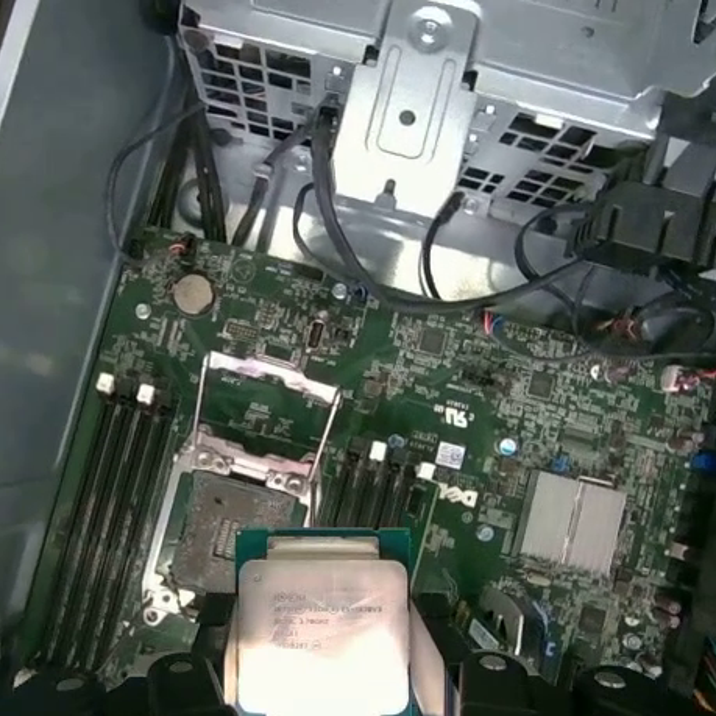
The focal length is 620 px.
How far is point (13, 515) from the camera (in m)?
0.272
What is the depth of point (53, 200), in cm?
23.1
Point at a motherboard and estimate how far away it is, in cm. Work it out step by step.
Pixel: (259, 396)
Edges: (71, 440), (662, 588)
Size in pixels = sqrt((662 - 71)^2 + (588 - 440)^2) = 609 px
True size ≈ 30.3 cm
Depth = focal length * true size / size in pixels = 620 * 30.3 / 609 = 30.8 cm
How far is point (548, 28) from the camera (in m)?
0.238
